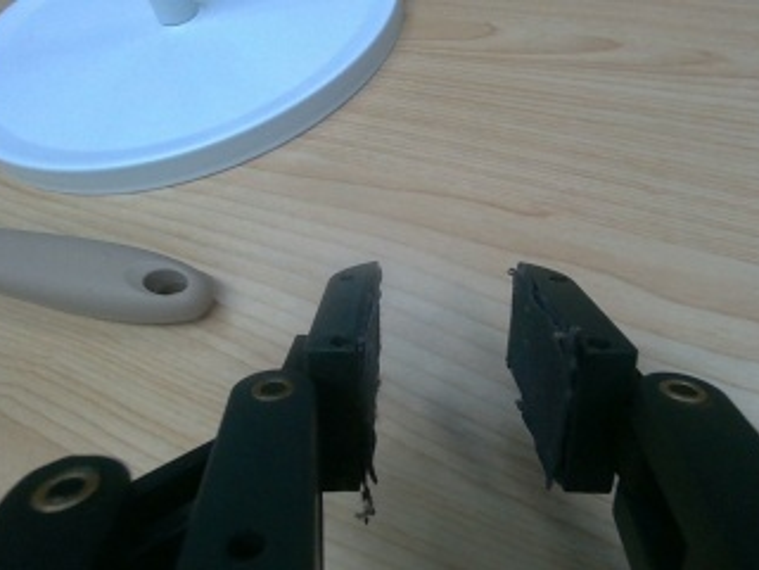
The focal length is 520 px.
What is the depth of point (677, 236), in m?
0.151
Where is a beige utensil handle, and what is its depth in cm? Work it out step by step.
Position in the image: (112, 281)
Opposite edges: (45, 302), (58, 237)
Size in the image = √((58 - 45)² + (302 - 237)²) = 66 px
Physical size ≈ 2.0 cm
Distance from the camera = focal length × physical size / size in the image = 520 × 2.0 / 66 = 15.8 cm
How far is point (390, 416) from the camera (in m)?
0.132
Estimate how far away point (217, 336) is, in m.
0.153
